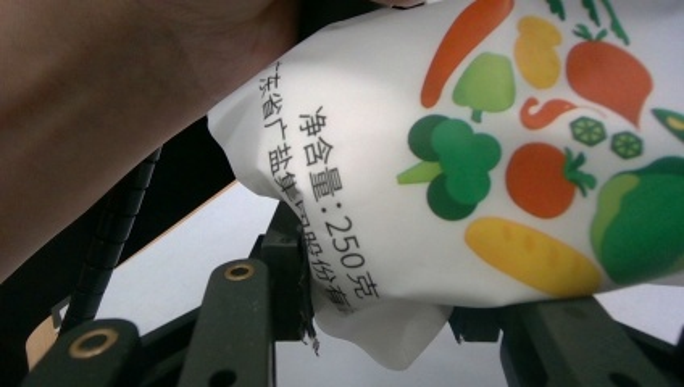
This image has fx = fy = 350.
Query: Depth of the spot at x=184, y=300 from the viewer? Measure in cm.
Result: ~29 centimetres
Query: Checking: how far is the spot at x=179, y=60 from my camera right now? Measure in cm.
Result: ~11 centimetres
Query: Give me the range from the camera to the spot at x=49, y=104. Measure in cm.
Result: ~10 centimetres
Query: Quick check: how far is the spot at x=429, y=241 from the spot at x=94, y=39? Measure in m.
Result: ~0.11 metres
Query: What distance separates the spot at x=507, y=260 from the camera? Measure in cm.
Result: ~6 centimetres
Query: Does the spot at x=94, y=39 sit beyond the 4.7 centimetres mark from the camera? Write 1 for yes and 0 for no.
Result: 1
